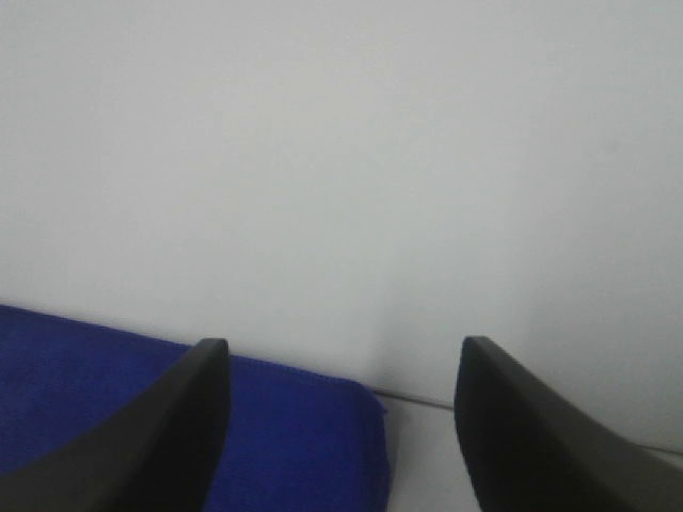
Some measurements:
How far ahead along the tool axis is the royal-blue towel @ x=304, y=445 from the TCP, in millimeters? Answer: about 49 millimeters
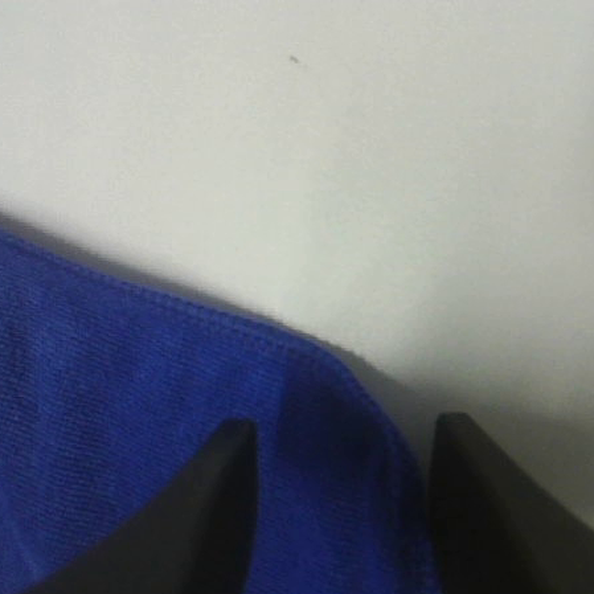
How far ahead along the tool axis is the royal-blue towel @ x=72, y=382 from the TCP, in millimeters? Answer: about 34 millimeters
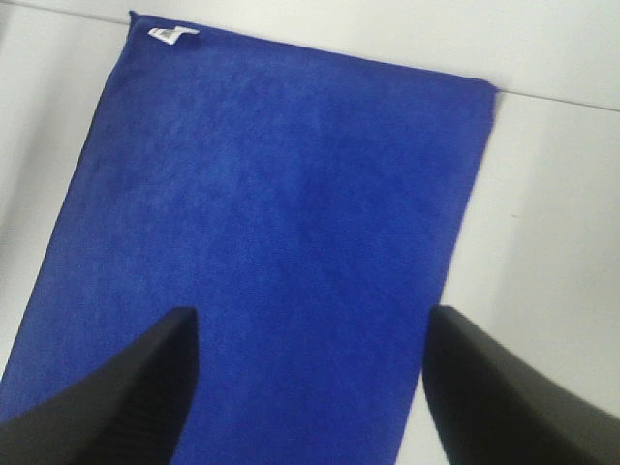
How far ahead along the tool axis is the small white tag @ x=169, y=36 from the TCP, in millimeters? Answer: about 360 millimeters
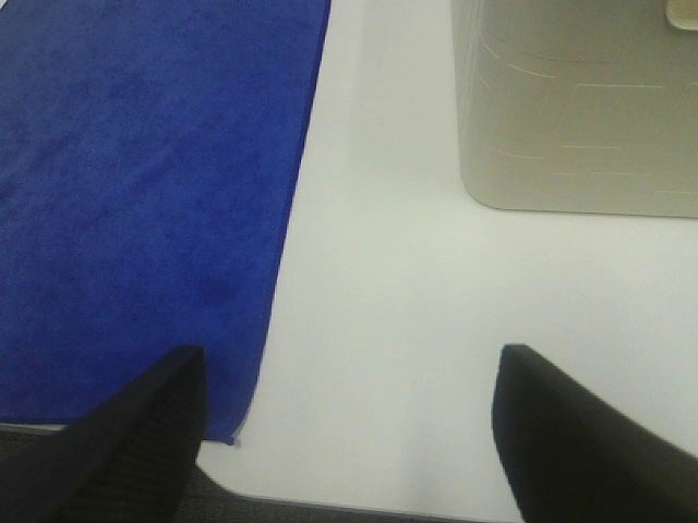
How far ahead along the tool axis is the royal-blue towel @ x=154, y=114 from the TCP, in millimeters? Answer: about 367 millimeters
